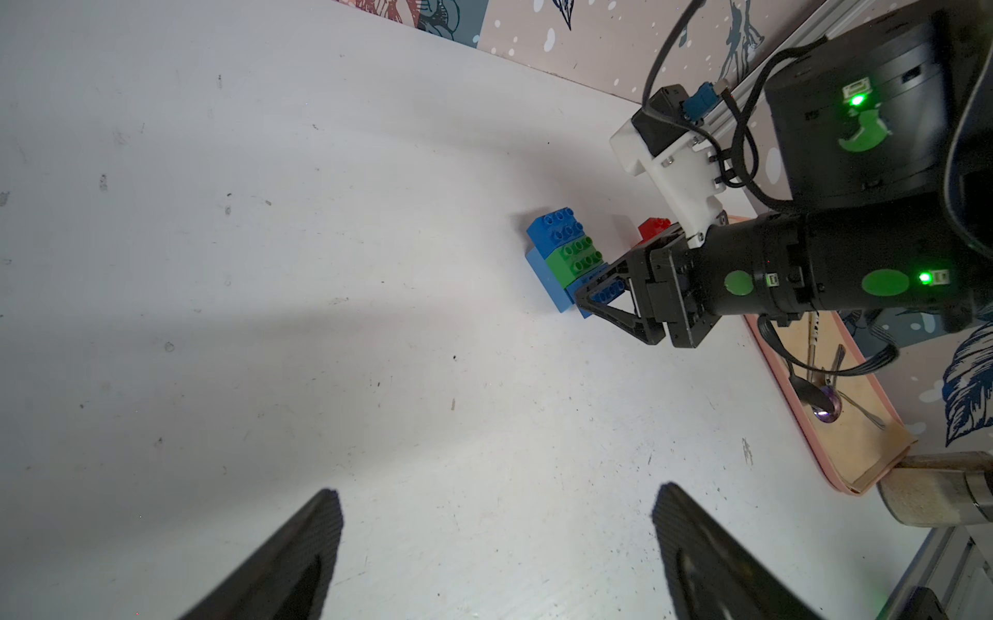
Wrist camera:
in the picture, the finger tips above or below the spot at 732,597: Above.
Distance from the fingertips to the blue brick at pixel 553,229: 0.26 meters.
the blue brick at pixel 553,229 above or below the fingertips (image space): Above.
